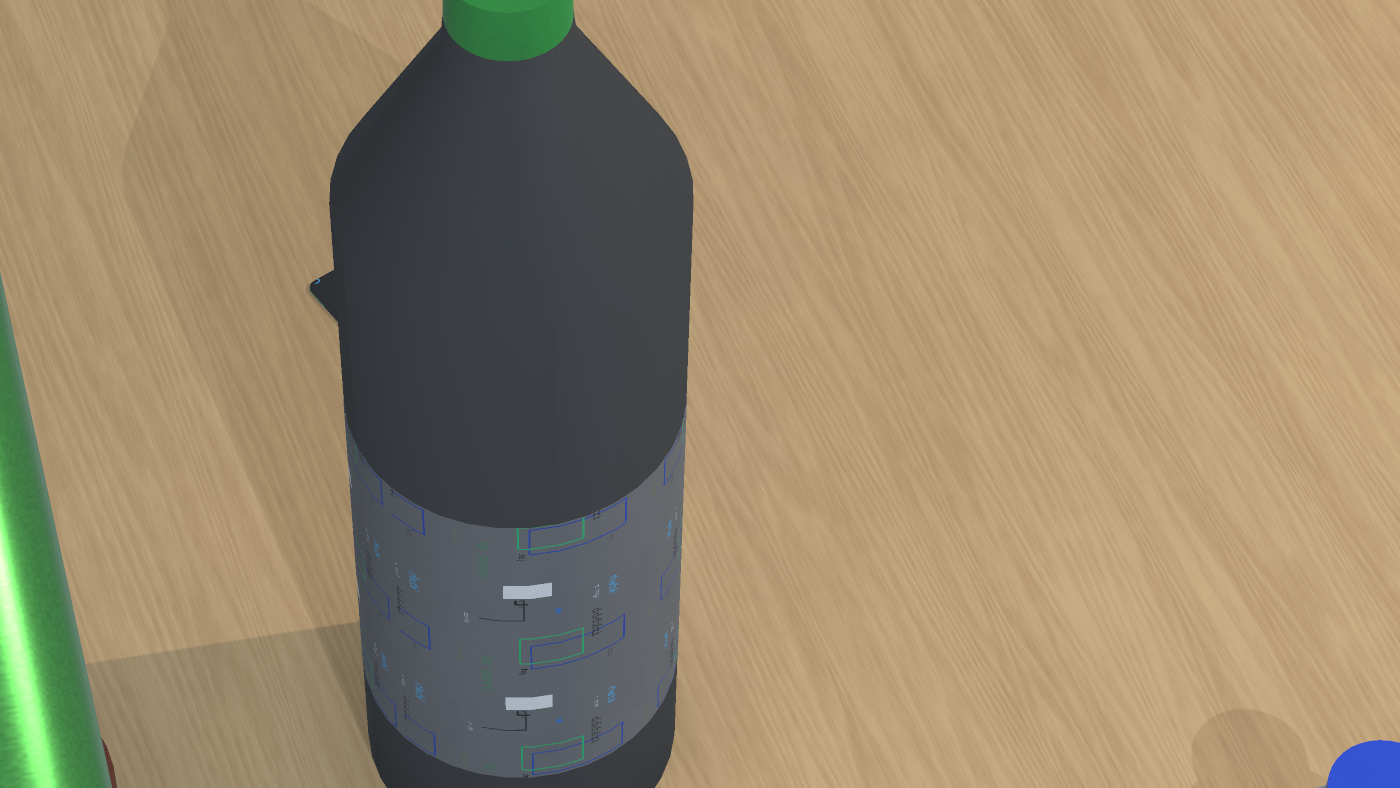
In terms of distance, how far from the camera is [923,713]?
3.795 feet

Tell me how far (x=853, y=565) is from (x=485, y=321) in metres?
0.275

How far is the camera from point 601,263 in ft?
3.087

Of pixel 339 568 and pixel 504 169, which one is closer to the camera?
pixel 504 169

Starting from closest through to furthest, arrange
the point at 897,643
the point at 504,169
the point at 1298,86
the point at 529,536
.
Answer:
the point at 504,169, the point at 529,536, the point at 897,643, the point at 1298,86

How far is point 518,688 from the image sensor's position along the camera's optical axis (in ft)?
3.473

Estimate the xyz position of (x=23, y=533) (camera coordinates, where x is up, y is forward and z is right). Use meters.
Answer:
(-0.019, 0.557, -0.094)

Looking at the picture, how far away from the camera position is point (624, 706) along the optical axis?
1086 mm

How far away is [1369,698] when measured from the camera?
116.4 cm

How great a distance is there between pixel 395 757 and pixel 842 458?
18.1 centimetres

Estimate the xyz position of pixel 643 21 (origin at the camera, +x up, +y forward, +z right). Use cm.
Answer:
(12.3, 132.2, -1.9)

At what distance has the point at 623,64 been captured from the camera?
4.299 ft

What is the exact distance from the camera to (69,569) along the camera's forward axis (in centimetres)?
118.1

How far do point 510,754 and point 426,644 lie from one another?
48 millimetres

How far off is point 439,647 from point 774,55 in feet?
1.084

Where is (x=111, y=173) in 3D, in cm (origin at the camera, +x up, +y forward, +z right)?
(7.0, 127.6, -18.7)

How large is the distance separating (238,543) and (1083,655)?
25.1 cm

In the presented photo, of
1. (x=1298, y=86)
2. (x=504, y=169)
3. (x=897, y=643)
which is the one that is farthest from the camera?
(x=1298, y=86)

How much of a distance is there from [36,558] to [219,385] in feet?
2.197

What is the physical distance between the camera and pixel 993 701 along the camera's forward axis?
116.0 centimetres

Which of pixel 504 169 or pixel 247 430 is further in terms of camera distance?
pixel 247 430

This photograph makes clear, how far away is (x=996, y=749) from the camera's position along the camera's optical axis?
115.0 centimetres

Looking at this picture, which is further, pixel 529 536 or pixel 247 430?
pixel 247 430
